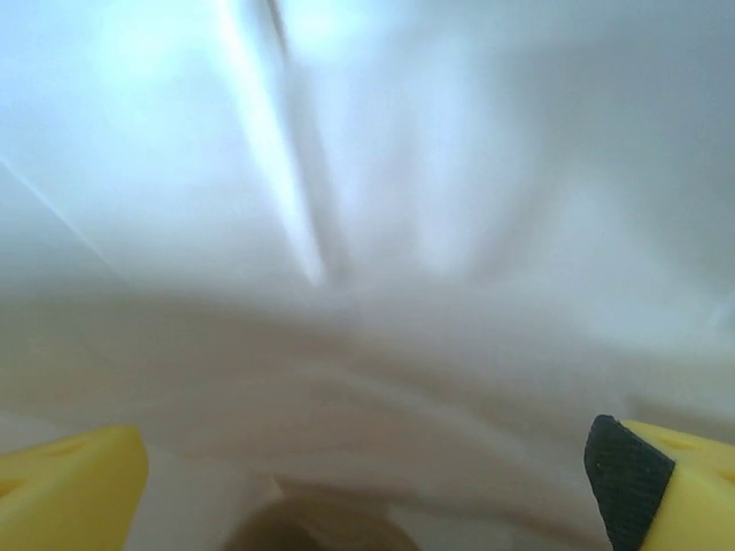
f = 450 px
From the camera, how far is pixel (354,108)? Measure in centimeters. 26 centimeters
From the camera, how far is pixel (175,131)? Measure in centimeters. 26 centimeters
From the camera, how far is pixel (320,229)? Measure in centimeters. 26 centimeters
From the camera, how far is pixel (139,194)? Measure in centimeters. 27 centimeters
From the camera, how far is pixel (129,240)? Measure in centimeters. 27 centimeters
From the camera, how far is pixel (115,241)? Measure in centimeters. 27 centimeters
